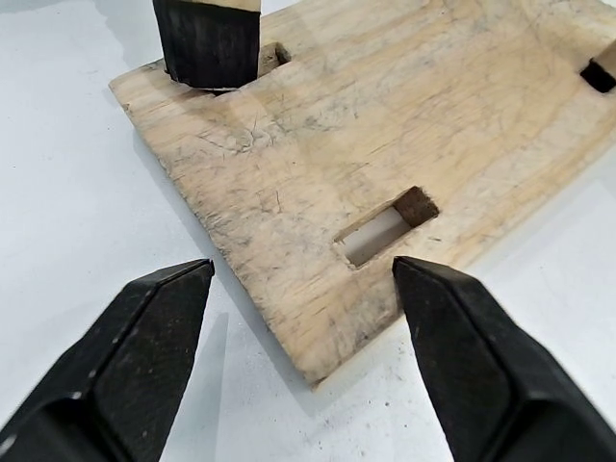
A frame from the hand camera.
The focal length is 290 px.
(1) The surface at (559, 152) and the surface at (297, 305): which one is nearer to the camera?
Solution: Should be the surface at (297, 305).
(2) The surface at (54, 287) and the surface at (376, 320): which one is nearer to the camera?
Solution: Should be the surface at (376, 320).
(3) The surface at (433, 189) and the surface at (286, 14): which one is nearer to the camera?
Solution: Should be the surface at (433, 189).
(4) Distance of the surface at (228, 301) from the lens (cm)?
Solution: Roughly 12.1 centimetres.
